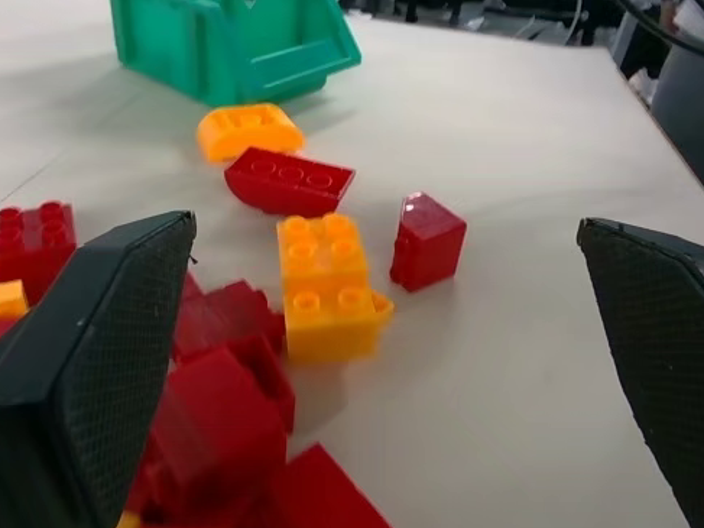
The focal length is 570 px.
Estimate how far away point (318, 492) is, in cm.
14.3
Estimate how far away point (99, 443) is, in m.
0.064
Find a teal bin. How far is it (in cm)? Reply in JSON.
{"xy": [227, 36], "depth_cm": 36.6}
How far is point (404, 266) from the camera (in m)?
0.252
